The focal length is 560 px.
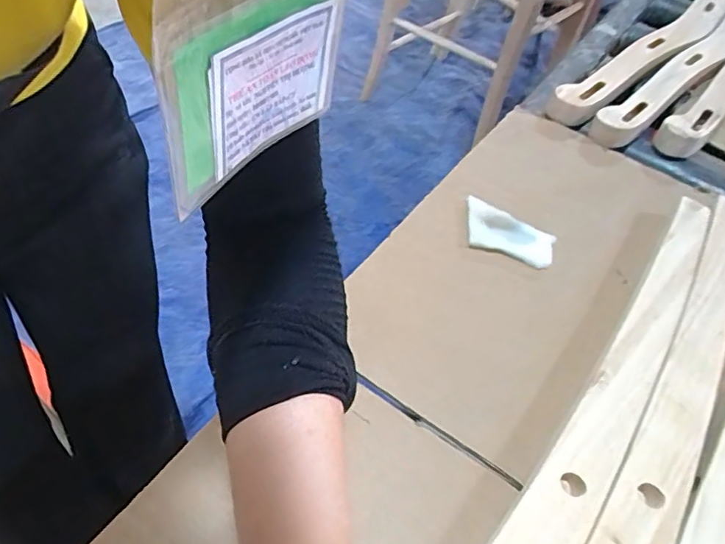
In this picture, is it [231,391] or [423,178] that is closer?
[231,391]

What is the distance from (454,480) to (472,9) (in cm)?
245.5

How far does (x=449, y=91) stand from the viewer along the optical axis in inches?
86.29

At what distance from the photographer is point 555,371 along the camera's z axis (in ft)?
1.657

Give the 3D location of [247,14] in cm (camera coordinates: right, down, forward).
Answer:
(-3.7, -8.1, 18.3)

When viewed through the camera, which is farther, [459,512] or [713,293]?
[713,293]

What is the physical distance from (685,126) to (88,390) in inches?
32.64

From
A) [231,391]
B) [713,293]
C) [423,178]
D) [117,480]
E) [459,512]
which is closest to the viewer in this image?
[231,391]

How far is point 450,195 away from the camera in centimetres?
66.4

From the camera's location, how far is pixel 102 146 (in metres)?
0.475

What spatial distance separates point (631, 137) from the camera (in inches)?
29.70

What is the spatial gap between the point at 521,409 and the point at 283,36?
0.374 m

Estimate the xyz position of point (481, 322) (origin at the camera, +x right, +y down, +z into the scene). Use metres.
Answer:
(0.111, 0.050, 0.549)

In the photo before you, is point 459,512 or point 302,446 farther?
point 459,512

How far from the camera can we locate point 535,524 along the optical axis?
401 millimetres

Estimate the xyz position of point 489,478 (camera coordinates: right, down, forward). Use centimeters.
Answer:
(10.0, 16.6, 44.8)

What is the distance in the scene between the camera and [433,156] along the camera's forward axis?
6.361 feet

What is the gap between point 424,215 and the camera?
2.097 feet

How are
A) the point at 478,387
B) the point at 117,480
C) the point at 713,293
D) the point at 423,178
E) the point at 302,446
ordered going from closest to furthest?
the point at 302,446 → the point at 478,387 → the point at 713,293 → the point at 117,480 → the point at 423,178

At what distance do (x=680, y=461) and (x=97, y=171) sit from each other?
531 millimetres

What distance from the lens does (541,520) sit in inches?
15.90

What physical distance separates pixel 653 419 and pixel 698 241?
0.236m

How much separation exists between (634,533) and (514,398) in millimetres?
129
